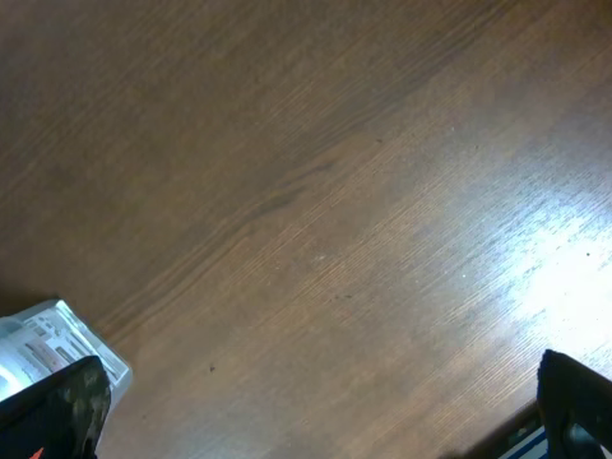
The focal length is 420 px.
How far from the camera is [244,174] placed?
377mm

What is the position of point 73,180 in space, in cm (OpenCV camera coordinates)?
(-21.4, -4.5, 37.9)

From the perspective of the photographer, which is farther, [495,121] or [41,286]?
[41,286]

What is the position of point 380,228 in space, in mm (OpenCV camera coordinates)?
(69, -1, 383)

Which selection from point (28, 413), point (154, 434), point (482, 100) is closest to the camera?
point (28, 413)

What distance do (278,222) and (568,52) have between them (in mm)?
295

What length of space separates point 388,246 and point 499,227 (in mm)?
104

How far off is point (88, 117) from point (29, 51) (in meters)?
0.075

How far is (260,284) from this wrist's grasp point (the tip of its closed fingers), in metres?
0.301

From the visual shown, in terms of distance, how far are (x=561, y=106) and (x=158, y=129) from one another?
360 mm

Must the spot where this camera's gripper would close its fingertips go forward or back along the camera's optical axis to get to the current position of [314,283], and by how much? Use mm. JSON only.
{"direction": "forward", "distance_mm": 297}

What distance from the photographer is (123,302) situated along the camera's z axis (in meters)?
0.396

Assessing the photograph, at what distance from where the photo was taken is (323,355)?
40.3 centimetres

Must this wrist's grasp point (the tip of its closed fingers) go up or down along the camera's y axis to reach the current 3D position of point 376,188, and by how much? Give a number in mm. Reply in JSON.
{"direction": "up", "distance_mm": 72}

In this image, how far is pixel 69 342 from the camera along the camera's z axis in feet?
1.176

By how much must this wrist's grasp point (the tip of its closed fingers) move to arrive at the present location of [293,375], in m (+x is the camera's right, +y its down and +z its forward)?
(-0.012, 0.109, 0.312)

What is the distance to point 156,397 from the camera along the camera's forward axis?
411 millimetres

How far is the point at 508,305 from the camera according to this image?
0.393 m

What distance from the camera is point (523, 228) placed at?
0.382m

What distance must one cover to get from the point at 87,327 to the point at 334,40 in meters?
0.353

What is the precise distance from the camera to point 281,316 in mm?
397

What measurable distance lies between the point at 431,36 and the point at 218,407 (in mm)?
401

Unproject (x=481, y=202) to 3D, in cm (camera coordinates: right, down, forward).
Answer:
(16.1, -2.5, 37.8)

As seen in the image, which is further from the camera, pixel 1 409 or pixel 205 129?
pixel 205 129

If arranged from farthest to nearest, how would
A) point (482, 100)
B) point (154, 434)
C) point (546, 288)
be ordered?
point (154, 434) > point (546, 288) > point (482, 100)

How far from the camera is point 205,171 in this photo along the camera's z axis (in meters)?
0.376

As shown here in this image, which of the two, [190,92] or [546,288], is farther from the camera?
[546,288]
